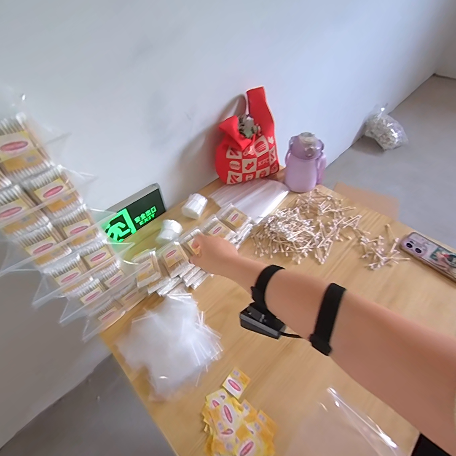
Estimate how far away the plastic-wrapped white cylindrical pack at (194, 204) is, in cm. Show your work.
Edge pixels: (200, 194), (187, 217)
True span: about 8.3 cm
Apparent span = sqrt((200 - 187)^2 + (217 - 194)^2) = 26 px
Focal length: about 250 px
Distance = focal length * true span / apparent span = 250 * 8.3 / 26 = 79.8 cm
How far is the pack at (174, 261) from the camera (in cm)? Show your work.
Edge pixels: (166, 244), (182, 272)
True span: about 7.7 cm
Apparent span = sqrt((182 - 166)^2 + (272 - 244)^2) = 32 px
Distance = focal length * true span / apparent span = 250 * 7.7 / 32 = 60.2 cm
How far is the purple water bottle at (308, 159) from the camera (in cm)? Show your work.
Edge pixels: (305, 132), (305, 192)
True span: about 19.4 cm
Apparent span = 192 - 132 = 60 px
Distance = focal length * true span / apparent span = 250 * 19.4 / 60 = 80.8 cm
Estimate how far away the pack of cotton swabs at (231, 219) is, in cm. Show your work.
Edge pixels: (221, 208), (244, 227)
True span: about 8.0 cm
Apparent span = sqrt((244 - 221)^2 + (227 - 208)^2) = 30 px
Distance = focal length * true span / apparent span = 250 * 8.0 / 30 = 66.7 cm
